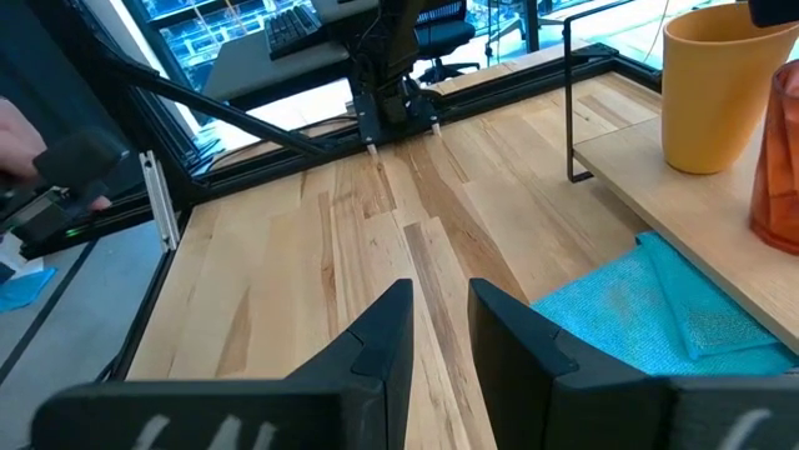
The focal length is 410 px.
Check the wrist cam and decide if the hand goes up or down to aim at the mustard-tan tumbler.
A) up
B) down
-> A
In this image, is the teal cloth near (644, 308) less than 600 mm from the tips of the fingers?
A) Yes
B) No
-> A
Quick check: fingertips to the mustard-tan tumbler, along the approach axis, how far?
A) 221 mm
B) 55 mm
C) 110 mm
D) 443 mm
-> A
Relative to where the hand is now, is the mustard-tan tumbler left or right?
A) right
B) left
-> A
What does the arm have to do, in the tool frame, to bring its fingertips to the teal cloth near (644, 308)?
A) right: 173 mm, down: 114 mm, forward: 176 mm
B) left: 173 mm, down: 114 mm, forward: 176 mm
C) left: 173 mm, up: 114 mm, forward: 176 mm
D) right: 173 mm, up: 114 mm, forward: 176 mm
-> A
